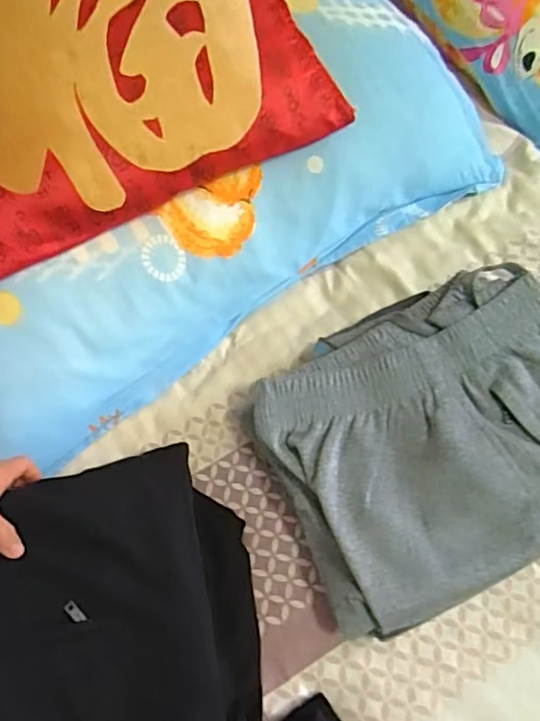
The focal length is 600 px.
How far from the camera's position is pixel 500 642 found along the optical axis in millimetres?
502

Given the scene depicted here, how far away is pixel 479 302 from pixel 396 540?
9.15 inches

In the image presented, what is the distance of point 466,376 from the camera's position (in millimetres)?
540

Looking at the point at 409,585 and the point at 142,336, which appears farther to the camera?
the point at 142,336

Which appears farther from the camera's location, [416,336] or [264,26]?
[264,26]

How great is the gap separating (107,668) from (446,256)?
528mm

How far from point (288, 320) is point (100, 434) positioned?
0.231 metres

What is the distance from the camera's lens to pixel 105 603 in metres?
0.483

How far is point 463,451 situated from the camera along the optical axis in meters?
0.495

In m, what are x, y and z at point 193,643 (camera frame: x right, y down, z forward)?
(-0.061, 0.222, 0.464)

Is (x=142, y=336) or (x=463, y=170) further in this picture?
(x=463, y=170)

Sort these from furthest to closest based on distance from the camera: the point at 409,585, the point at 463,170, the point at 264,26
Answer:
1. the point at 463,170
2. the point at 264,26
3. the point at 409,585

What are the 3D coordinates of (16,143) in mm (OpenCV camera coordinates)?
(-224, -190, 530)

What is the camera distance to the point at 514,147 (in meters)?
0.765

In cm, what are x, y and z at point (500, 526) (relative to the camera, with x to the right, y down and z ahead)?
(18.0, 13.1, 47.7)

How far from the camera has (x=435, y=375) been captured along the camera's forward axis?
0.536 metres

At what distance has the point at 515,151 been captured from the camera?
76.2 cm

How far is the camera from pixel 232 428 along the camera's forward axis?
23.33 inches

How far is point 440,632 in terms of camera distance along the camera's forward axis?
507 millimetres

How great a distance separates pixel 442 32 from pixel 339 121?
0.275 m

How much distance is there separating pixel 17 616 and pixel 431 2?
0.848m

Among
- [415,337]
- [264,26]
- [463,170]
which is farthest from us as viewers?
[463,170]

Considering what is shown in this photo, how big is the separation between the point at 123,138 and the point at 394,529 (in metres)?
0.418
